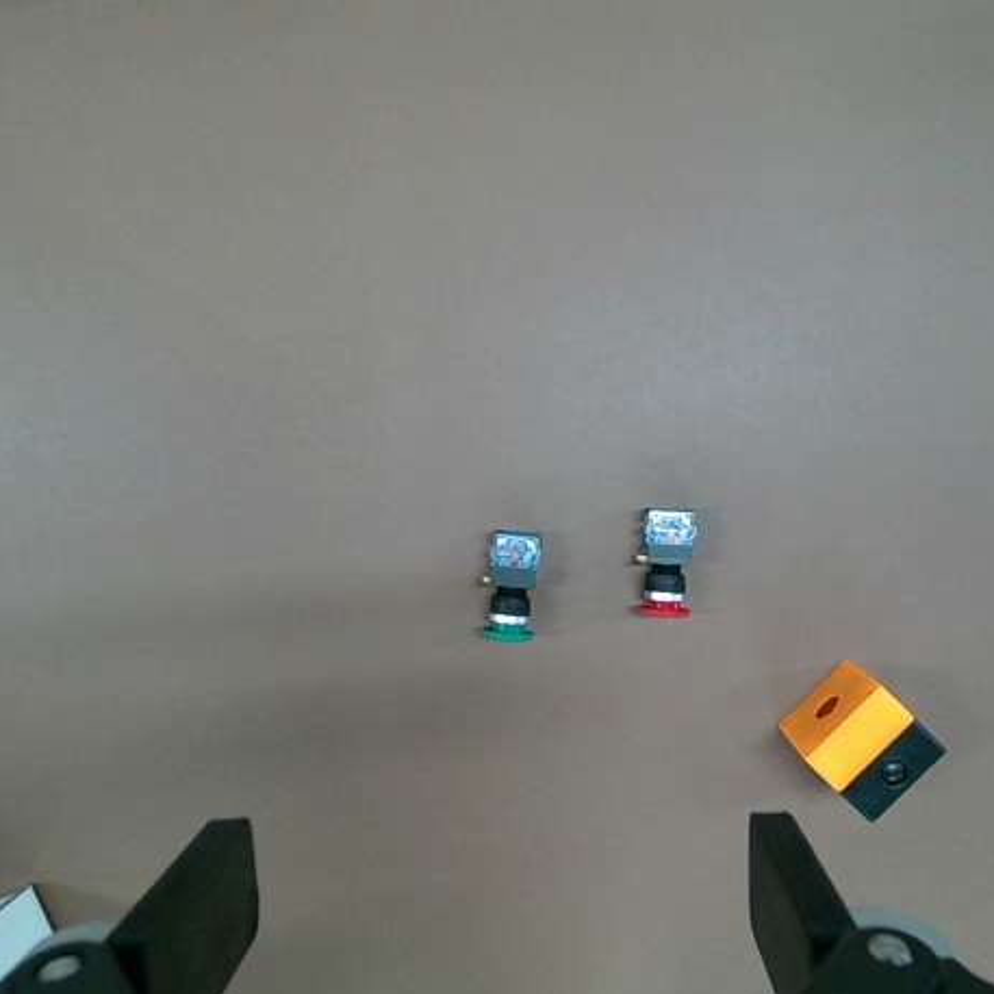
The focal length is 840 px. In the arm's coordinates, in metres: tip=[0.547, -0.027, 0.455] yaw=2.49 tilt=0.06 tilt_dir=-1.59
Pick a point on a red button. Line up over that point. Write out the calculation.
Red button: pixel (669, 563)
Where the gripper would land: (560, 563)
Error right in the image ≈ 0.077 m
Error up in the image ≈ 0.002 m
Image right, in the arm's axes = (cos(yaw), sin(yaw)) = (cos(2.49), sin(2.49)) = (-0.795, 0.606)
Image up, in the arm's axes = (-sin(yaw), cos(yaw)) = (-0.606, -0.795)
Move = error right * image right + error up * image up = 0.077 * (-0.795, 0.606) + 0.002 * (-0.606, -0.795) = (-0.062, 0.045) m
Goal = tip + move = (0.547, -0.027) + (-0.062, 0.045) = (0.485, 0.018) m
Length of the move = sqrt((-0.062)^2 + 0.045^2) = 0.077 m
Lined up to begin with (within 0.02 m)? 0.077 >= 0.02, so no
